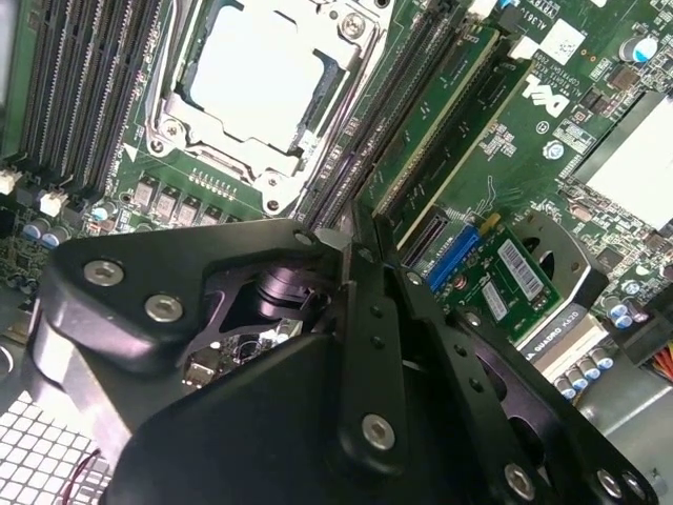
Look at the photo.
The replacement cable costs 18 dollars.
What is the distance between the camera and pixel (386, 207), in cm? The camera is 18.1 centimeters from pixel (386, 207).
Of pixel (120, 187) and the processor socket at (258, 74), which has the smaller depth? The processor socket at (258, 74) is closer.
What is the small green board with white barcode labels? A graphics card.
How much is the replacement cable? 18 dollars.
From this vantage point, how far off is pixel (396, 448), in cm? The camera is 6.4 centimeters from pixel (396, 448).
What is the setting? The camera is looking down into an opened computer with a green circuit board.
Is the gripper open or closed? It looks closed.
